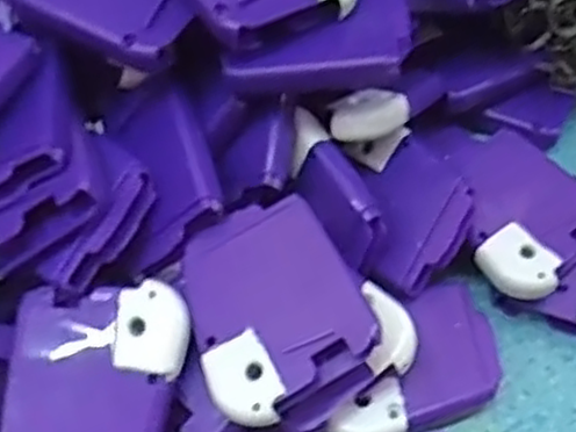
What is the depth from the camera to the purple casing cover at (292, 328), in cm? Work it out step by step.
Edges: (226, 218), (321, 424)
True size across the line of sight: about 7.0 cm
Size in the image = sqrt((321 - 226)^2 + (424 - 218)^2) = 227 px
Focal length: about 830 px
Depth = focal length * true size / size in the image = 830 * 7.0 / 227 = 25.6 cm
